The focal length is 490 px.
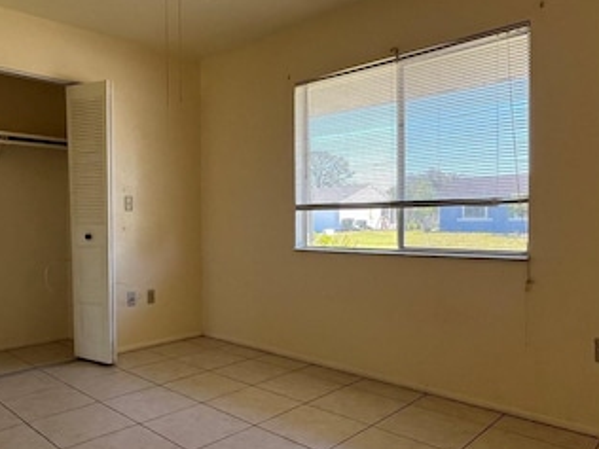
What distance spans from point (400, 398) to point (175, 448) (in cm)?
145

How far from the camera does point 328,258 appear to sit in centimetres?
369

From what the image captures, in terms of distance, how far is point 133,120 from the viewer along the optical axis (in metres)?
4.03

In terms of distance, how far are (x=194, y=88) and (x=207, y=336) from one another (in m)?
2.36

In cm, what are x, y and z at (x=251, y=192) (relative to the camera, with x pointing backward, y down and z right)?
(-415, -27, -45)

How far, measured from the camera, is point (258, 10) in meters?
3.52

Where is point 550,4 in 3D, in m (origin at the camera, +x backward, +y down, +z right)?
(-2.79, -1.15, 1.28)

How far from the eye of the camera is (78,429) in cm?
244

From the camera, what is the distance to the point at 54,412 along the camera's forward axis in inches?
104

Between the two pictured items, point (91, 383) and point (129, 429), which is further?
point (91, 383)

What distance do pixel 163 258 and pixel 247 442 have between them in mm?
2243

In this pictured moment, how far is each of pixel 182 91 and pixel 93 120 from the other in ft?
3.71

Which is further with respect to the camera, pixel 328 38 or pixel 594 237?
pixel 328 38

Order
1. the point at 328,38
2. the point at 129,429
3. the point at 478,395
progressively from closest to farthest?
the point at 129,429 → the point at 478,395 → the point at 328,38

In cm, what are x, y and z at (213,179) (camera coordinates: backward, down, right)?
(-445, -42, -84)

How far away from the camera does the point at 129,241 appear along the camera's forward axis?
3.99 m

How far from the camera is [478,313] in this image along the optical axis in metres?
3.02

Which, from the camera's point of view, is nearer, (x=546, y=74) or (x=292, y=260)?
(x=546, y=74)

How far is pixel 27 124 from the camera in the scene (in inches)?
160

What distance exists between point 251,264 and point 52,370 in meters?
1.77

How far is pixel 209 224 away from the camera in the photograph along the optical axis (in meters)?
4.51

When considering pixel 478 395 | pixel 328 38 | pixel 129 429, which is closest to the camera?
pixel 129 429

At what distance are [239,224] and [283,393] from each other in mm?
1620
